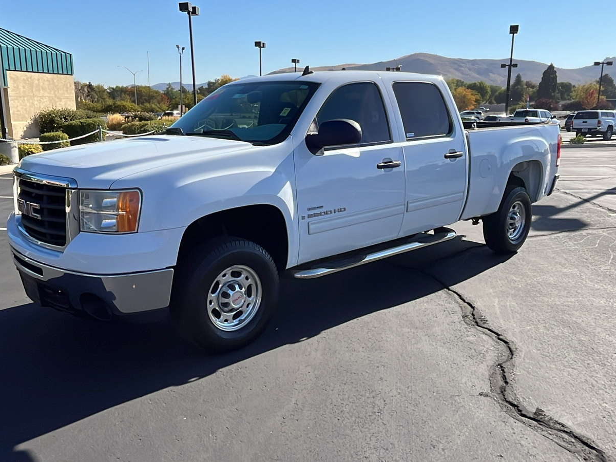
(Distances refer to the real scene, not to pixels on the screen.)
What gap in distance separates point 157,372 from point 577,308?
11.9ft

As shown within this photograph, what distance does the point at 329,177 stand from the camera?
442 cm

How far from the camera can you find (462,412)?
3.39m

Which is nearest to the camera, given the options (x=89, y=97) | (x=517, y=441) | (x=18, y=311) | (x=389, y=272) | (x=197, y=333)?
(x=517, y=441)

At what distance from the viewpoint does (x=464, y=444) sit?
3.06m

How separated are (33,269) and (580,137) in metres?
30.1

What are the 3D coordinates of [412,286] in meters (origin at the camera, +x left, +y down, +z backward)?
(-1.04, 0.55, -5.72)

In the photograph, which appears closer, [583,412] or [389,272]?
[583,412]

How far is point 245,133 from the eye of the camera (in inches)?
178

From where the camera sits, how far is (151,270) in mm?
3527

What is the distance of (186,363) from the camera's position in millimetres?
3982

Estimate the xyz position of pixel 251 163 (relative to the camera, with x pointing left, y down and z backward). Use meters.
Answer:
(0.40, -0.48, -3.98)

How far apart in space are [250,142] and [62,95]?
4153 cm

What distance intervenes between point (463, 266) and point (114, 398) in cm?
418

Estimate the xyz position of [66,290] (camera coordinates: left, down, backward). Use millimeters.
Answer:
(1542, 378, -3559)

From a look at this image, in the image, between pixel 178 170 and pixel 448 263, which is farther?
pixel 448 263

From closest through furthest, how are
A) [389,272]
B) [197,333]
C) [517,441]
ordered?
[517,441], [197,333], [389,272]

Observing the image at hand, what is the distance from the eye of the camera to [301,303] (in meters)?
5.24

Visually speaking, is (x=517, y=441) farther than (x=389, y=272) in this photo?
No

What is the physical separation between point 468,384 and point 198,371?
1801 millimetres

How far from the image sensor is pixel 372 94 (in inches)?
198

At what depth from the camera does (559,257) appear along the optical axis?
6.77m

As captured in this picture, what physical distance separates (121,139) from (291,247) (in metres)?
1.74
